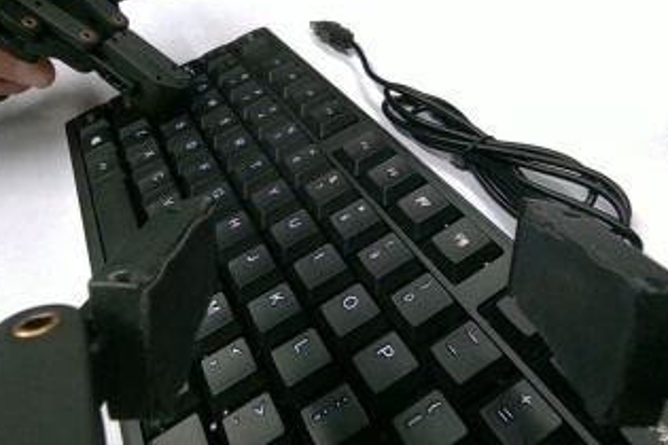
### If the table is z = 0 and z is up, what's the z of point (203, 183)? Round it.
About 0.02m.

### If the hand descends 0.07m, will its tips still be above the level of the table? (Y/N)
N.

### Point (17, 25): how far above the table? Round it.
About 0.08m.

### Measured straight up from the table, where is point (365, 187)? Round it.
About 0.02m.

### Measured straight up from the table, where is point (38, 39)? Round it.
About 0.07m.

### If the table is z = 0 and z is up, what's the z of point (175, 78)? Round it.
About 0.03m.

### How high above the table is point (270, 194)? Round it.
About 0.02m.

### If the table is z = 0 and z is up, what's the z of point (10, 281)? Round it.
About 0.00m.

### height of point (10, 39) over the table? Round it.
About 0.07m.

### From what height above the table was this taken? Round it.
About 0.14m.

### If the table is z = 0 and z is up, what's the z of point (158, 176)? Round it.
About 0.02m.

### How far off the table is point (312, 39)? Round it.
About 0.00m.

